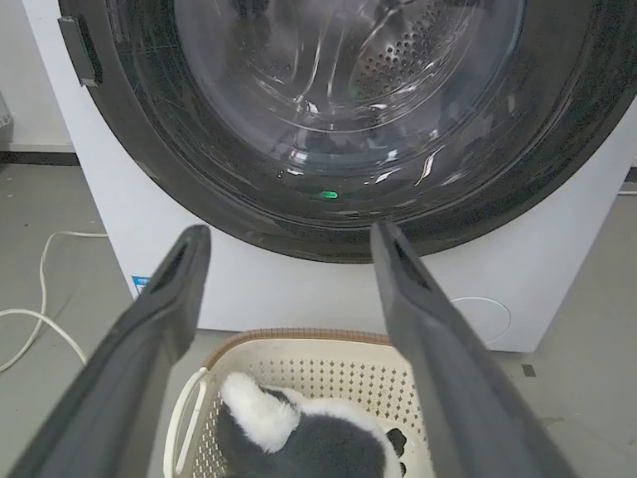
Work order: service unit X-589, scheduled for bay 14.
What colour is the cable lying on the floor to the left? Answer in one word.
White
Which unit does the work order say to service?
Unit X-589
Find the depth of the spot at 79,131. Use a full sentence.
The camera's distance to the spot at 79,131 comes out to 17.0 in.
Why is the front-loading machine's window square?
It isn't square; it's round.
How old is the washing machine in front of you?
I can't tell its age from the photo.
